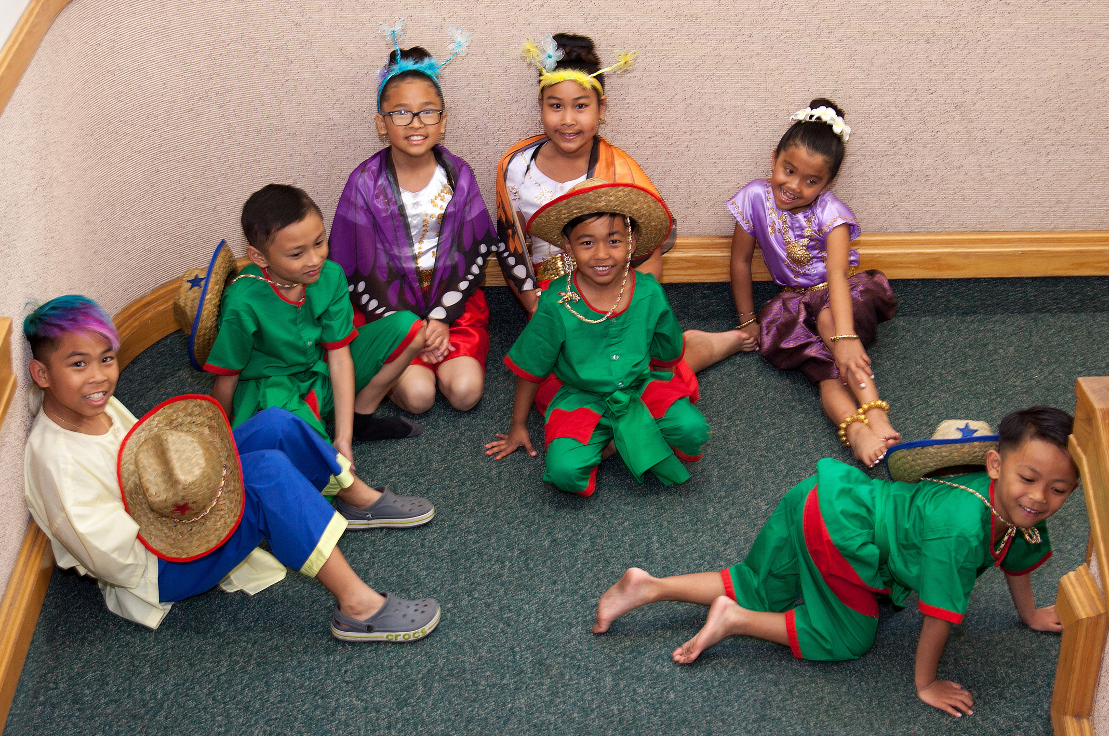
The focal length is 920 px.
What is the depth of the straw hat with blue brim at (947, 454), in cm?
178.2
